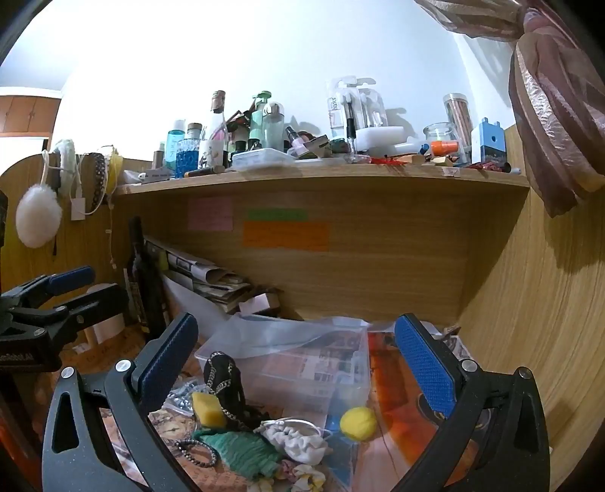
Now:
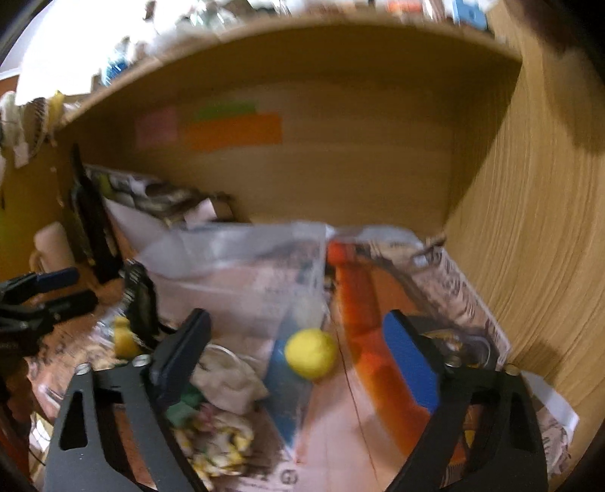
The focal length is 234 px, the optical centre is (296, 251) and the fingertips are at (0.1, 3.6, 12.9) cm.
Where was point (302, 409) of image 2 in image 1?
[353, 461]
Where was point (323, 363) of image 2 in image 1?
[369, 430]
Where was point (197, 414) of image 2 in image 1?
[280, 467]
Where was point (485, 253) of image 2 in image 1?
[488, 343]
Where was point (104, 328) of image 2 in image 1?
[176, 397]
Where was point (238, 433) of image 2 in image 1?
[314, 477]
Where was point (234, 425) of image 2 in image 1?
[311, 472]
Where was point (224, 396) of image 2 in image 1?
[307, 453]
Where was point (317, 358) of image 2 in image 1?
[364, 427]
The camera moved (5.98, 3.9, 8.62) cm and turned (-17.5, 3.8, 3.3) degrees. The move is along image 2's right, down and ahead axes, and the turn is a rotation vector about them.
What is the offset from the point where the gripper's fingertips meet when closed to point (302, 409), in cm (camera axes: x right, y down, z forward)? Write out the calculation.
Same point in image 1: (353, 461)
Lens distortion: too large to triangulate
Estimated depth: about 17.2 cm
Right of the camera: about 0.5 cm
Down from the camera: about 14.0 cm
Offset = (right, down, depth) - fingertips = (0.5, 14.0, 17.2) - (0.1, 3.6, 12.9) = (0.4, 10.4, 4.3) cm
Between the fingers? no
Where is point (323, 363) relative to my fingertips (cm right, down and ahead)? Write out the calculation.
Same point in image 1: (369, 430)
Lens distortion: too large to triangulate
Estimated depth: about 19.0 cm
Right of the camera: about 2.4 cm
Down from the camera: about 10.0 cm
Offset = (right, down, depth) - fingertips = (2.4, 10.0, 19.0) - (0.1, 3.6, 12.9) = (2.3, 6.4, 6.1) cm
Between the fingers? no
